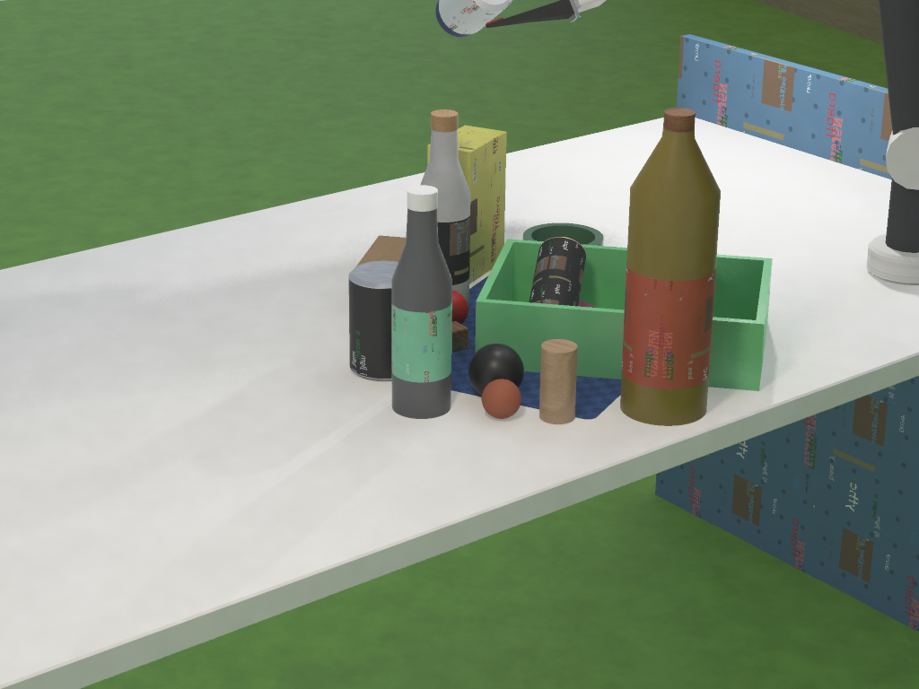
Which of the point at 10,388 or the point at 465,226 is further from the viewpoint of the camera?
the point at 465,226

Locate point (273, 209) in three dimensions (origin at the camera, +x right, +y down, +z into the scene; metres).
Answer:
(-0.243, -0.176, 2.569)

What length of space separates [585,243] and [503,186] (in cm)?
12.2

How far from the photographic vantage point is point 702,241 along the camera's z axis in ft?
6.227

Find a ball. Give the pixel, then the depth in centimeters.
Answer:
(495, 366), 198.7 centimeters

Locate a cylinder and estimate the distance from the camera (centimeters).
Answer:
(558,381), 194.7 centimeters

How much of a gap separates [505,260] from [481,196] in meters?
0.143

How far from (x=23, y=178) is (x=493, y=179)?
2707 mm

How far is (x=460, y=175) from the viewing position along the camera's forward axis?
7.144 ft

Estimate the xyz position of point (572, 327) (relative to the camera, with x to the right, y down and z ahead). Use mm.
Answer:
(118, -18, 2058)

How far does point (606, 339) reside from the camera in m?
2.056

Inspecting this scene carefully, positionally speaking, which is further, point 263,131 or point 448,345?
point 263,131

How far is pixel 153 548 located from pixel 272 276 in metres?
0.674

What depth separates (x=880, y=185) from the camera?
269.1 centimetres

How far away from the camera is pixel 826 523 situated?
2.971 metres

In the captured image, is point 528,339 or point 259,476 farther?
point 528,339

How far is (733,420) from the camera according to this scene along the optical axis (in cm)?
198.2

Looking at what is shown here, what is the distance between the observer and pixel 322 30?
6.212 meters

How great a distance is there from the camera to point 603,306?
224.8 cm
